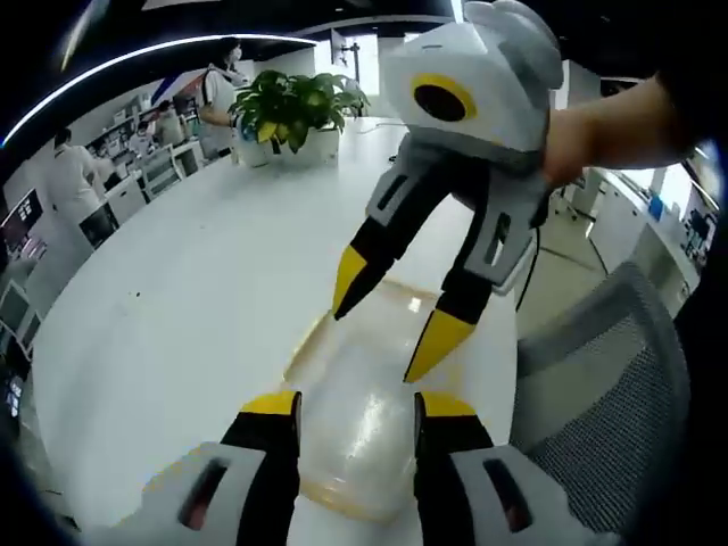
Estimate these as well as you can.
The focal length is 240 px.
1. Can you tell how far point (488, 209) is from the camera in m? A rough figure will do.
0.10 meters
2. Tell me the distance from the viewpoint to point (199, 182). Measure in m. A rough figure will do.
0.70 meters
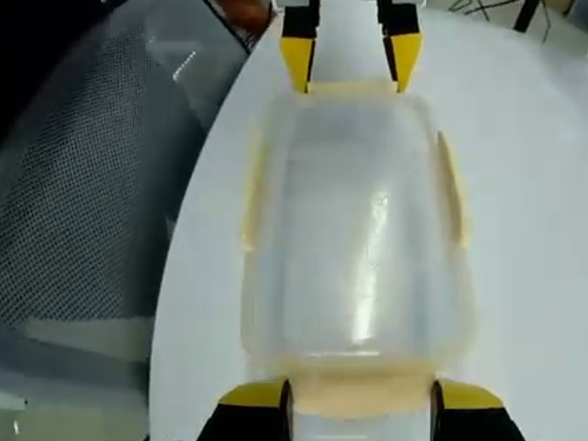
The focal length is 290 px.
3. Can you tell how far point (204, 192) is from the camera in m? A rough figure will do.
0.26 meters
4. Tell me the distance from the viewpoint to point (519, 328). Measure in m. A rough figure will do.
0.17 meters
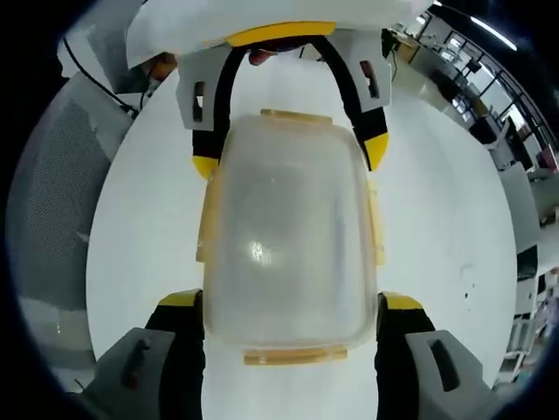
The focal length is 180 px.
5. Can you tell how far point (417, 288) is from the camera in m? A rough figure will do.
0.18 meters
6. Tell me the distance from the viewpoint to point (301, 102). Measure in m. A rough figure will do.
0.25 meters
